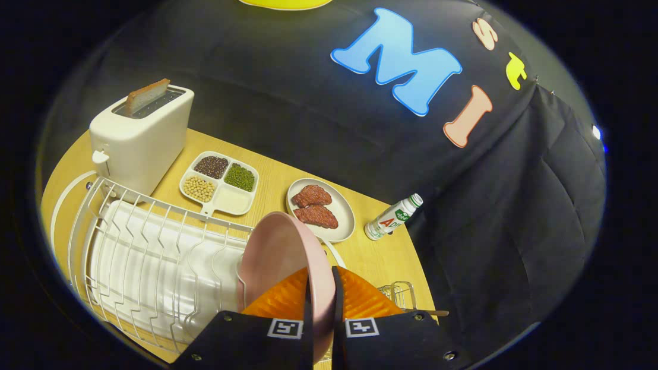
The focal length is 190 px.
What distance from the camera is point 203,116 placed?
1.442ft

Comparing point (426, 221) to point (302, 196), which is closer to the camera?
point (302, 196)

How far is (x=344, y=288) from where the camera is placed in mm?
100

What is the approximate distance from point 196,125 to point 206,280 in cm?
48.3

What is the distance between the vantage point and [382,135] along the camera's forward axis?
0.596 m

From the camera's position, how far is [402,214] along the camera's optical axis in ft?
1.574

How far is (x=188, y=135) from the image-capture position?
1.421 feet

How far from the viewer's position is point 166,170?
1.006 ft

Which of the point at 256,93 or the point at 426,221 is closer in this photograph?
the point at 256,93

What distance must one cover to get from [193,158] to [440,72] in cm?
76.8

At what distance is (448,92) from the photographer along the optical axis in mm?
497

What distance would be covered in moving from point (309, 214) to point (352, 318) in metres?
0.388

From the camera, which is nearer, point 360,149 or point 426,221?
point 360,149

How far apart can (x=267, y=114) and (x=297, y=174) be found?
0.224 metres

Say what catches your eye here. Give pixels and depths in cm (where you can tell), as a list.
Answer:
- thin wooden handle [435, 312]
- table [378, 256]: 51.4 cm
- white toaster [138, 136]
- white wire dish rack [146, 256]
- pink plate [282, 256]
- small wire basket [399, 293]

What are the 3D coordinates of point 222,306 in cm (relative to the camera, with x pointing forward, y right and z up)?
(20.3, -16.0, -20.7)

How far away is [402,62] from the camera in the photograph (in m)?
0.420

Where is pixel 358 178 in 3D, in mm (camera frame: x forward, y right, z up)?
(716, 111, 28)
